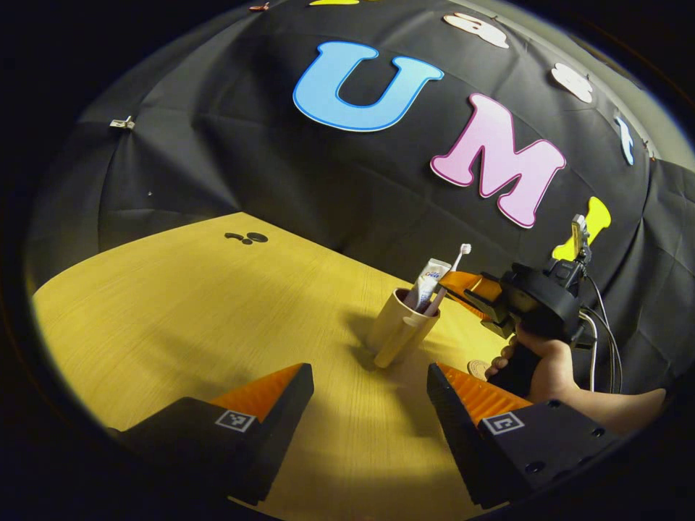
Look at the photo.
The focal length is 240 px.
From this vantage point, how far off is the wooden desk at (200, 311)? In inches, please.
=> approximately 9.4 inches
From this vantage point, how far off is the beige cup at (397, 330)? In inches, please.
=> approximately 9.3 inches
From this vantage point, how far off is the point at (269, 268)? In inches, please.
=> approximately 16.0 inches
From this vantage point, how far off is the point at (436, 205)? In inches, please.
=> approximately 20.4 inches
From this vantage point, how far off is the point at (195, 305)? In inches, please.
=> approximately 9.5 inches
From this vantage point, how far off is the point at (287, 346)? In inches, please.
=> approximately 9.9 inches
